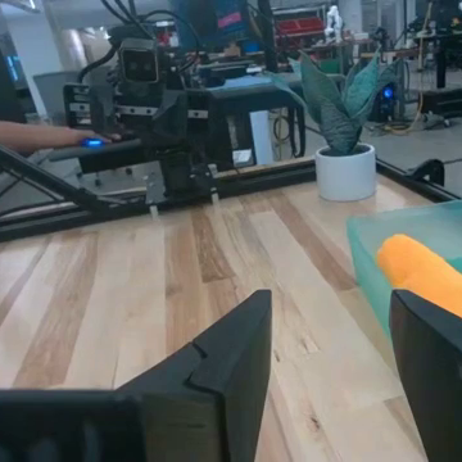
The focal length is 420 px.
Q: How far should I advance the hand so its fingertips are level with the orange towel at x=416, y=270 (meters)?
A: 0.258m
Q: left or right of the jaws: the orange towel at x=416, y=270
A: right
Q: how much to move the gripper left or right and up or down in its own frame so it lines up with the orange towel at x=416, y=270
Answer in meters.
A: 0.106m right, 0.114m down
